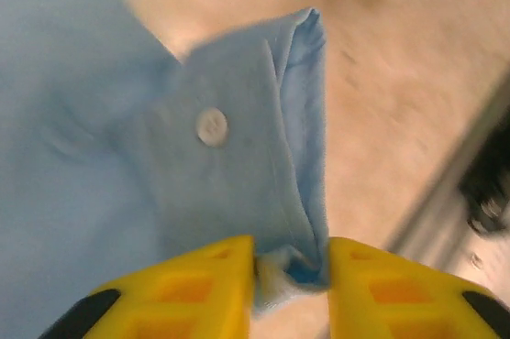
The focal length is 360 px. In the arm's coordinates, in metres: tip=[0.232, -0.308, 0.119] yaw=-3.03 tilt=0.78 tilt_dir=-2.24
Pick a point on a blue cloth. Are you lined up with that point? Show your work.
Blue cloth: at (113, 188)
Going straight down, the gripper lands at: (290, 253)
Offset right in the picture ≈ -0.027 m
Offset up in the picture ≈ 0.008 m
Picture right, in the arm's axes = (cos(yaw), sin(yaw)) = (cos(-3.03), sin(-3.03)) = (-0.994, -0.111)
Picture up, in the arm's axes = (-sin(yaw), cos(yaw)) = (0.111, -0.994)
Move = offset right × picture right + offset up × picture up = -0.027 × (-0.994, -0.111) + 0.008 × (0.111, -0.994) = (0.028, -0.005) m
Goal = tip + move = (0.232, -0.308) + (0.028, -0.005) = (0.260, -0.313) m
Distance to move = √(0.028² + (-0.005)²) = 0.028 m
Lined up (within 0.02 m)? 0.028 ≥ 0.02, so no
